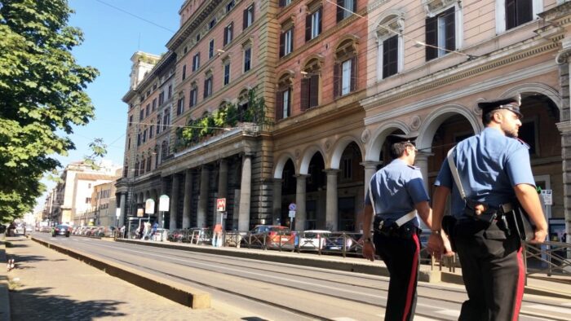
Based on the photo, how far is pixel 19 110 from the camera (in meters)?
12.2

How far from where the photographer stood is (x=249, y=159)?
34594 millimetres

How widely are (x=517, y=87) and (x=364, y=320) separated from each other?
1384 cm

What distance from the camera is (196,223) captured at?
154 feet

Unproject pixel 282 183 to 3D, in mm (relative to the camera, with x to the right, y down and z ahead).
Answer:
(-223, 1818, 38625)

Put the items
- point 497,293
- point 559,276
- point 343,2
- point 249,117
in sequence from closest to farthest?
point 497,293, point 559,276, point 343,2, point 249,117

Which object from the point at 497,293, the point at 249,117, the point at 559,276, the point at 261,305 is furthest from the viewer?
the point at 249,117

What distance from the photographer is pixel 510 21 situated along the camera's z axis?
60.7ft

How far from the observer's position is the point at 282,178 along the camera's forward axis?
3844cm

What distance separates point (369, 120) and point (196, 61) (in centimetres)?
2884

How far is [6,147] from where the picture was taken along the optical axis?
11461 mm

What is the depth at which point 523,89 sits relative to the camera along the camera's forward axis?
17516 mm

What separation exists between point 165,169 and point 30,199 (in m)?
26.0

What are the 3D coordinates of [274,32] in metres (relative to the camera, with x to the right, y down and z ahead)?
(-0.80, -9.36, 35.97)

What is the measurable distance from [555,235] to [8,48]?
59.1 ft

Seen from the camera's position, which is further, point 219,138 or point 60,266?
point 219,138

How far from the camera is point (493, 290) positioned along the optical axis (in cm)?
301

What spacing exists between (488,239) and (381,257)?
1398 mm

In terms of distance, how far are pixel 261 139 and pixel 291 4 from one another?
9575 mm

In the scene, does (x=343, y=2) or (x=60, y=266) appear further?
(x=343, y=2)

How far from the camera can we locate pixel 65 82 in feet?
44.4

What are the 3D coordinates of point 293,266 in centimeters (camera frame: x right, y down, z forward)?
(29, 394, 1842)
